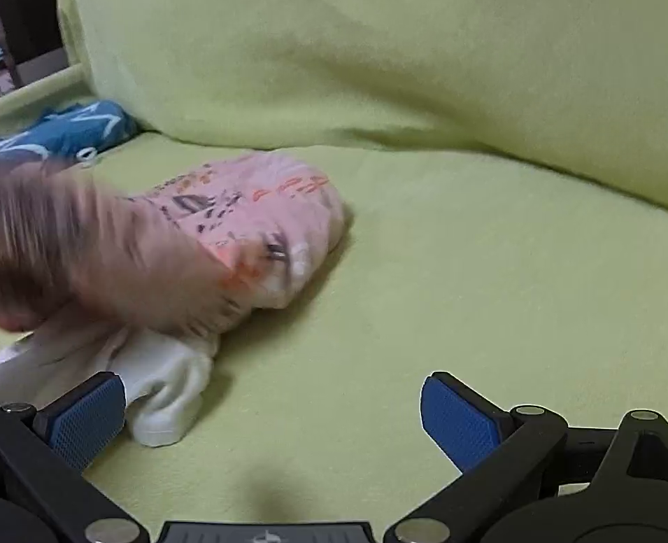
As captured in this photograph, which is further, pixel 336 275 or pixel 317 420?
pixel 336 275

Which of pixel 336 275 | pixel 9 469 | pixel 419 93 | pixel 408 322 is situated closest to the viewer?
pixel 9 469

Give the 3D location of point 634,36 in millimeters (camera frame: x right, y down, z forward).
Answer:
(197, -147, 271)

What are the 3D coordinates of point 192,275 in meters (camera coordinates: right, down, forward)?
(-0.068, 0.002, 0.245)

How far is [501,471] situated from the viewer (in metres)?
0.075

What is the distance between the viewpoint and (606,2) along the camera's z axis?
0.273 meters

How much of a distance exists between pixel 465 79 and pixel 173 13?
1.441 ft

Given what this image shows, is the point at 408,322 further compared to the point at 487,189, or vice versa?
the point at 487,189

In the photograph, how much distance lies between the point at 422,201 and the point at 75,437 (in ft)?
1.088

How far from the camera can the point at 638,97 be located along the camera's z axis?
0.292m

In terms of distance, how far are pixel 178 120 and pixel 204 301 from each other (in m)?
0.547

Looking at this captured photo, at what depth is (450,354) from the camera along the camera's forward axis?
24.9cm

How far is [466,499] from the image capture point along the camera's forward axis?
6.8cm

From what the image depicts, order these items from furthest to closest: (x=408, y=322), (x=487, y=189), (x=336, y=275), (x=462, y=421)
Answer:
1. (x=487, y=189)
2. (x=336, y=275)
3. (x=408, y=322)
4. (x=462, y=421)

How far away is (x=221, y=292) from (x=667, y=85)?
30.1 centimetres

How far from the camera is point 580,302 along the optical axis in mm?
260

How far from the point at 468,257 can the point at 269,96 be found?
358 mm

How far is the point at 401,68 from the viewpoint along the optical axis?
44.6 cm

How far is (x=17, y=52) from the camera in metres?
1.898

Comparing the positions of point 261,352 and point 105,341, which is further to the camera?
point 261,352

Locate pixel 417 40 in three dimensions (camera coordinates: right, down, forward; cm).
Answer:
(7.5, -19.6, 41.3)

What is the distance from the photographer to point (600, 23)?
0.936 feet

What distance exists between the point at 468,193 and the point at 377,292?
13.5cm
